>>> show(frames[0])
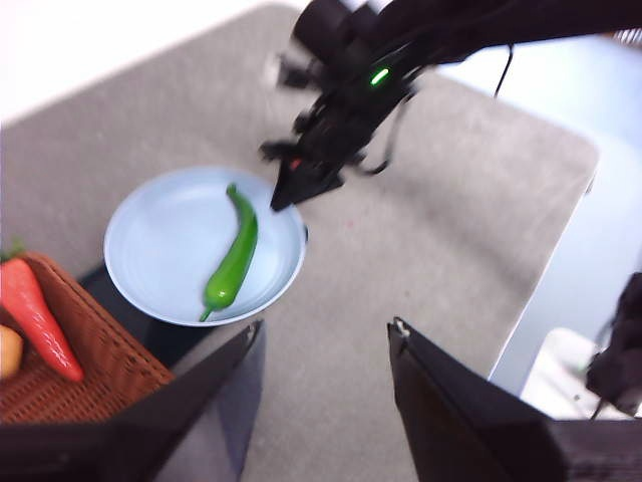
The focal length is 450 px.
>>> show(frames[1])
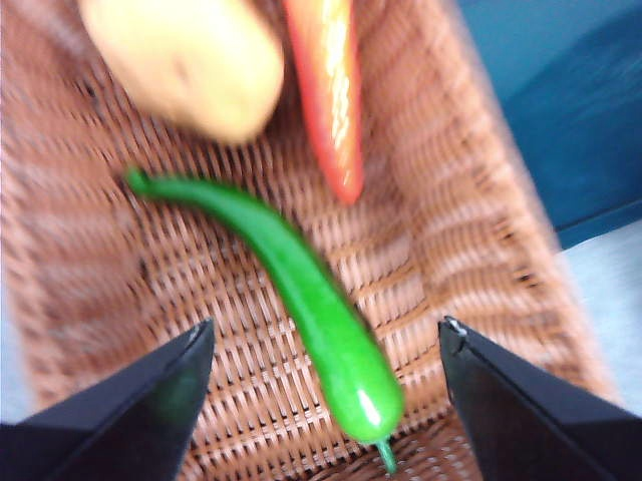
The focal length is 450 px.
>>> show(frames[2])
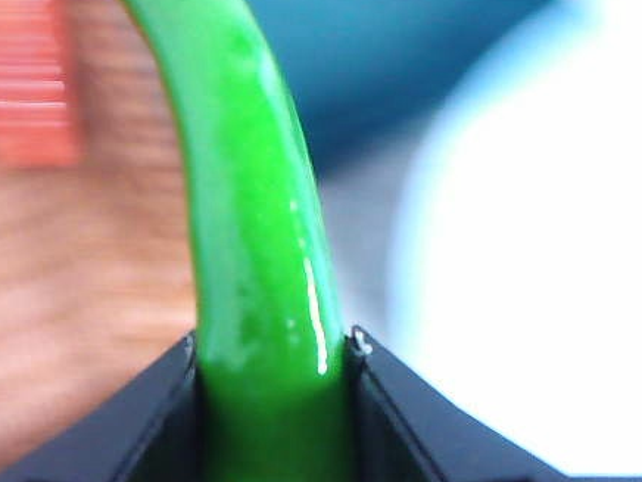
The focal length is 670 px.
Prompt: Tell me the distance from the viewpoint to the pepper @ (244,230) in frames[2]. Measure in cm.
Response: approximately 11.0 cm

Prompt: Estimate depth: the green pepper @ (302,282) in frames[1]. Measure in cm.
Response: approximately 20.2 cm

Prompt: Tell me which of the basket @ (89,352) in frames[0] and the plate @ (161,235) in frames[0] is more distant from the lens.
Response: the plate

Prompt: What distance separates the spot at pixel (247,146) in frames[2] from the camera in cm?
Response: approximately 11.3 cm

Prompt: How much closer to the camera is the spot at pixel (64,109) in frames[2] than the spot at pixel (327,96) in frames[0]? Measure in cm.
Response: 18.2 cm

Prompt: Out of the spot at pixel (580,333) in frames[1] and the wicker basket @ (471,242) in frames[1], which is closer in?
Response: the spot at pixel (580,333) in frames[1]

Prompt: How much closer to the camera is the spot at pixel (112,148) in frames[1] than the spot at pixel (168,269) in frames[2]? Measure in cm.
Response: 4.2 cm

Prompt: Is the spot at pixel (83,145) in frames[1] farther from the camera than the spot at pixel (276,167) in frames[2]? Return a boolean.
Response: true

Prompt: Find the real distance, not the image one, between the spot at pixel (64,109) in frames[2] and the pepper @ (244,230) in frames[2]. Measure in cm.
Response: approximately 18.8 cm

